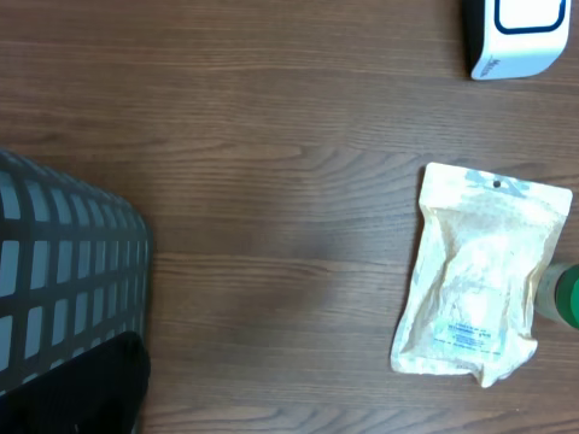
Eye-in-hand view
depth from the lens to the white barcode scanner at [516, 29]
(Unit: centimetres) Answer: Around 38.4 centimeters
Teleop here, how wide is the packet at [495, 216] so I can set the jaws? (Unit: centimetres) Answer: Around 13.0 centimeters
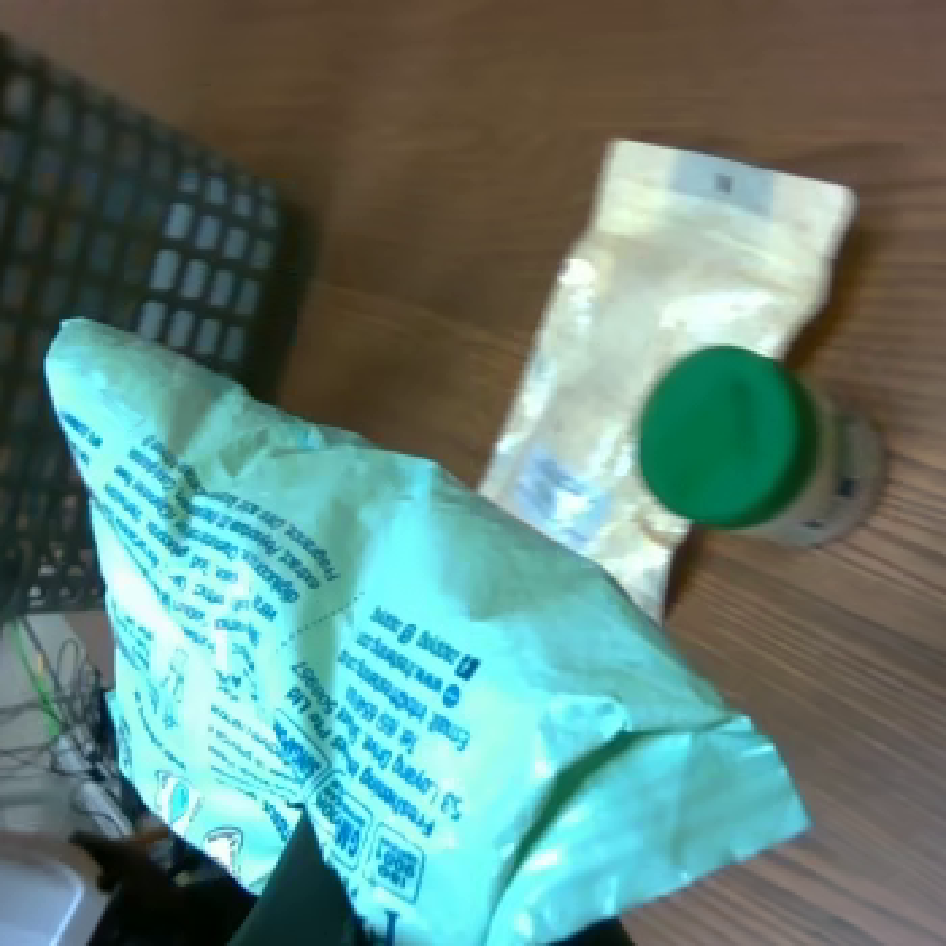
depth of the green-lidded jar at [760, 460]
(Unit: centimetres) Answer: Around 30.3 centimeters
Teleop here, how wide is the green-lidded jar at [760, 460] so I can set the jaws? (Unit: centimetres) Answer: Around 5.7 centimeters
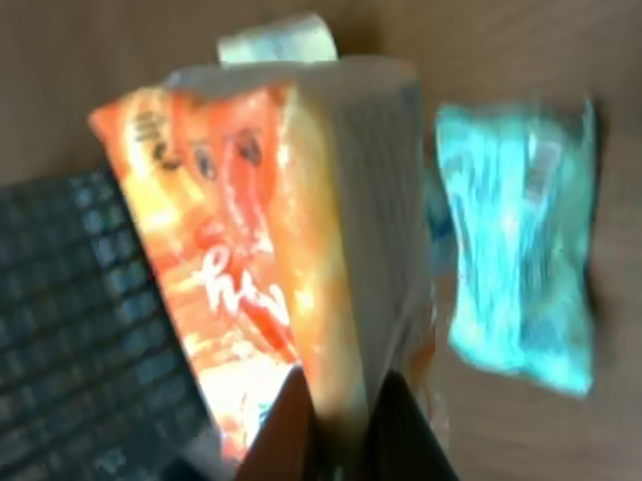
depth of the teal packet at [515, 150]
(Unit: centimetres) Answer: Around 23.8 centimeters
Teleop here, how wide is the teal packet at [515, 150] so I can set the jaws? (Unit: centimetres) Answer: Around 5.8 centimeters
